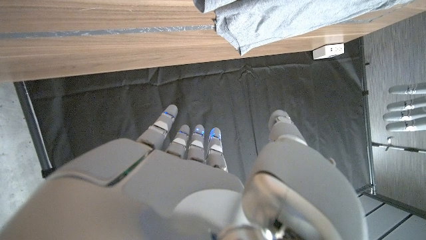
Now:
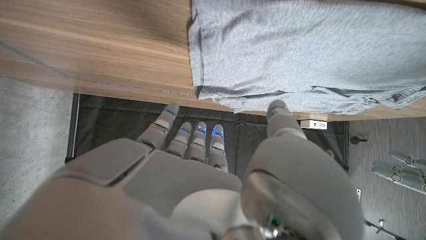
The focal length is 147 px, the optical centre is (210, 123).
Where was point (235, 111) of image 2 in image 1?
[241, 53]
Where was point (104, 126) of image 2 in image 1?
[78, 117]
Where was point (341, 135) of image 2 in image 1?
[357, 57]
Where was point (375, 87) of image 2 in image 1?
out of view
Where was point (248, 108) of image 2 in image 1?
[261, 39]
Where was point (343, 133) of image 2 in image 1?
[359, 54]
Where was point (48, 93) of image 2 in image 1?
out of view
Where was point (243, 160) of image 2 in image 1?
[258, 113]
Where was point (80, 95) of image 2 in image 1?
[25, 84]
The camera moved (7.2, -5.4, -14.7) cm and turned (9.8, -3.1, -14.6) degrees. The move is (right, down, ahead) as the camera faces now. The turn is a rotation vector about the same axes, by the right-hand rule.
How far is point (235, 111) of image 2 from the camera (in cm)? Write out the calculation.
In image 1: (241, 53)
Lens distortion: small, but non-square pixels can throw off triangulation
Estimated depth ≈ 69.5 cm
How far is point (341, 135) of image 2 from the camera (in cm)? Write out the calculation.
In image 1: (357, 57)
Lens distortion: small, but non-square pixels can throw off triangulation
Estimated depth ≈ 100.8 cm
